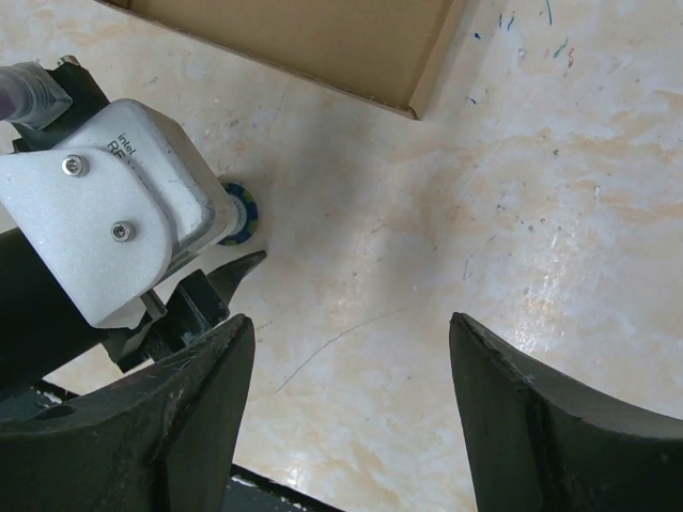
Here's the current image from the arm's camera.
Question: What advance is still needed to bring the fingertips level with the box at (365, 46)?
[a] 30.7 centimetres [b] 17.9 centimetres [c] 10.4 centimetres [d] 6.0 centimetres
Answer: b

Question: With a tolerance of 2 centimetres, is the gripper pointed at the box at (365, 46)?
[a] No [b] Yes
Answer: b

